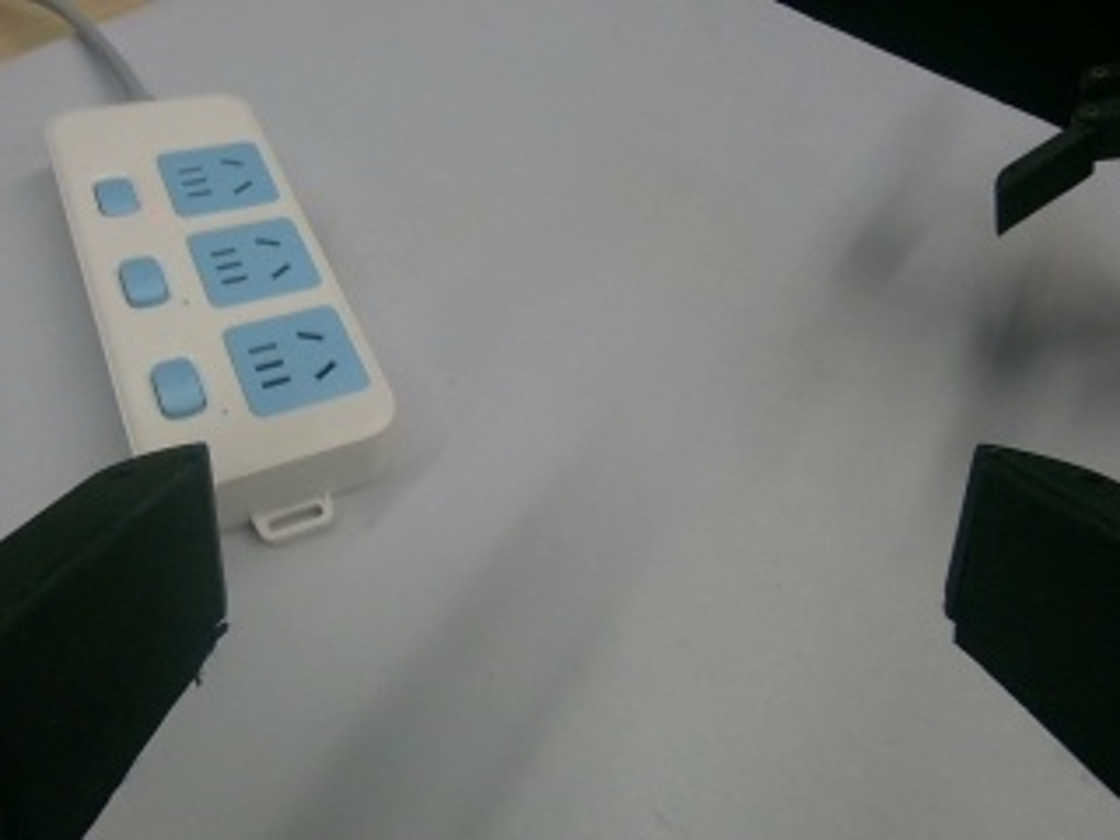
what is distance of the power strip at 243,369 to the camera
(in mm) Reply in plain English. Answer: Along the camera's viewing axis, the power strip at 243,369 is 215 mm out.
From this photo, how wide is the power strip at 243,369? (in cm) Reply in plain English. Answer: The power strip at 243,369 is approximately 6.9 cm in width.
